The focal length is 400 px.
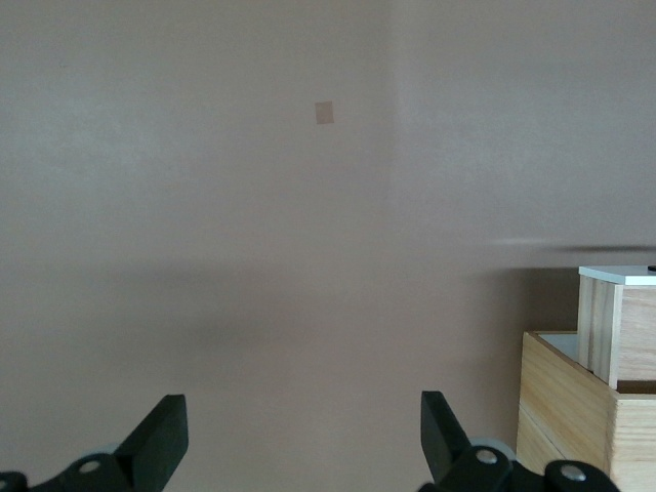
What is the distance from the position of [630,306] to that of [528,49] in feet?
1.158

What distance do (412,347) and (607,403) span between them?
25.2 cm

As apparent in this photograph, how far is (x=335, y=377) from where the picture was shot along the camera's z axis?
603 millimetres

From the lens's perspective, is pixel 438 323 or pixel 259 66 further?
pixel 438 323

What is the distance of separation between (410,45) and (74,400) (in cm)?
73.2

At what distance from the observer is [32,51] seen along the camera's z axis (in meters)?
0.551

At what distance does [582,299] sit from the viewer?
457 mm

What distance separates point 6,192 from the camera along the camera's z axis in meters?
0.580

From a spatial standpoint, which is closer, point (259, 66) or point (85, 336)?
point (259, 66)

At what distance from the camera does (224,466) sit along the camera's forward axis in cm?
63.0

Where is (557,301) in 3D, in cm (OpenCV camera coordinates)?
(32.9, 7.5, 57.5)

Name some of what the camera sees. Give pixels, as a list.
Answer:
- drawer [619, 328]

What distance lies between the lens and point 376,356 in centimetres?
59.6

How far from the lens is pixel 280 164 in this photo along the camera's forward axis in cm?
56.1

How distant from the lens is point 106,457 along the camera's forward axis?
0.355ft

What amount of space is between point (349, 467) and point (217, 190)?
473mm

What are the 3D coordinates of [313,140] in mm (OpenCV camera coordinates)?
(-25, -153, 556)
